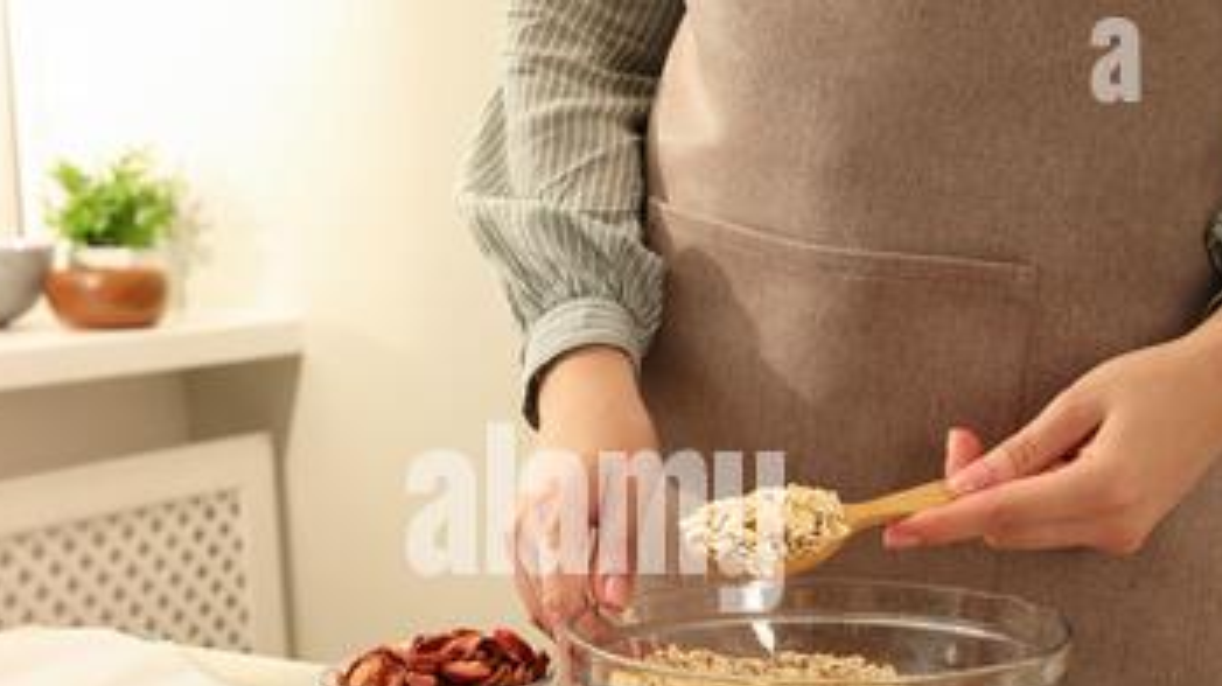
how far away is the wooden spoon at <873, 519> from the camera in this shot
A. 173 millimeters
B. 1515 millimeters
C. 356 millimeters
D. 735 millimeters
B
